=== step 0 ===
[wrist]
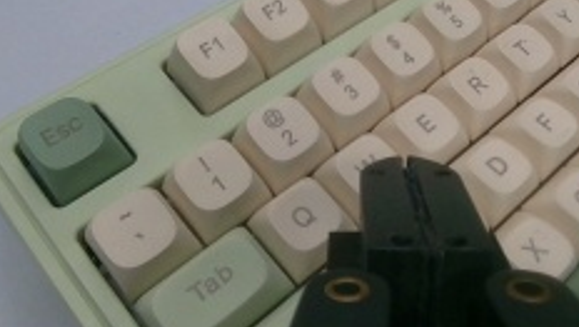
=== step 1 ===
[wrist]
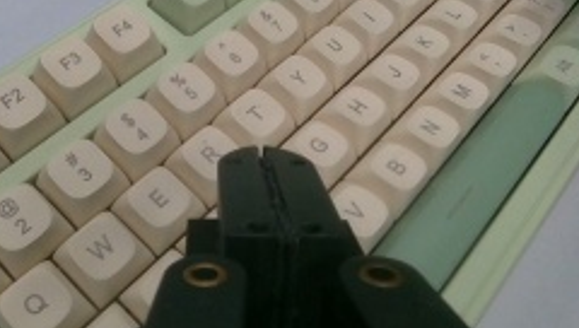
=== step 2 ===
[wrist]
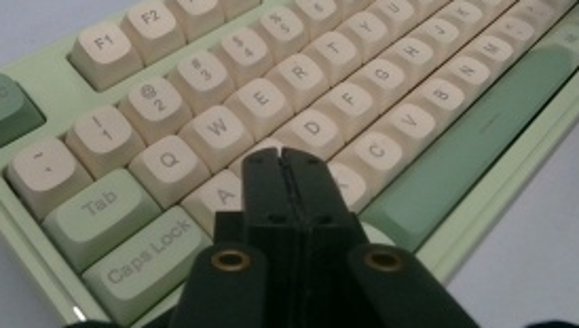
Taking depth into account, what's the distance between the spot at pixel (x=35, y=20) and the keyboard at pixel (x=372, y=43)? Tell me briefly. Estimated: 14.7cm.
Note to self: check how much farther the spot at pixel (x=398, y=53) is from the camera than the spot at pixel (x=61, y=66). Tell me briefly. My estimate is 3.2cm.
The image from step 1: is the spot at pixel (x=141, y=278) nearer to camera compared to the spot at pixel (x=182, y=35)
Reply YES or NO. YES
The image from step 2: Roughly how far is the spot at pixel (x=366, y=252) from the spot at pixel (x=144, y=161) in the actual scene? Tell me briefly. Straight line: 7.8cm.
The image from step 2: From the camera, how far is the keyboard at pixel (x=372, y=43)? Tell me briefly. I'd estimate 17.6cm.
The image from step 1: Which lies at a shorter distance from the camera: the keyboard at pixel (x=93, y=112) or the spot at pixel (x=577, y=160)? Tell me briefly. Should be the keyboard at pixel (x=93, y=112).
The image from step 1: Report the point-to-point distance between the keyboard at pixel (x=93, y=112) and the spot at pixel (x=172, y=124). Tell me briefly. Roughly 2.3cm in a straight line.
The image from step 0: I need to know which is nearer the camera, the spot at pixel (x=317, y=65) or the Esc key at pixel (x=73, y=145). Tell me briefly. It's the Esc key at pixel (x=73, y=145).
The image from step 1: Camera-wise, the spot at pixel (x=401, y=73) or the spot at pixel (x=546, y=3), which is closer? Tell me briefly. The spot at pixel (x=401, y=73), by the look of it.
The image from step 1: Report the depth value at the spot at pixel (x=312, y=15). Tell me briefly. Roughly 17.2cm from the viewpoint.
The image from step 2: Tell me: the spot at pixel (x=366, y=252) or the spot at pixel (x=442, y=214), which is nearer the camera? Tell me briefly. It looks like the spot at pixel (x=366, y=252) is nearer.
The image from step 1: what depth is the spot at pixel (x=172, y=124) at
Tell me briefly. It's about 14.2cm away.
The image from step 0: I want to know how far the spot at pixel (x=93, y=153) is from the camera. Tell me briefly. 11.9cm from the camera.
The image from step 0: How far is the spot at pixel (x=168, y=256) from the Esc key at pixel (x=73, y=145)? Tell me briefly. Looks like 3.1cm.
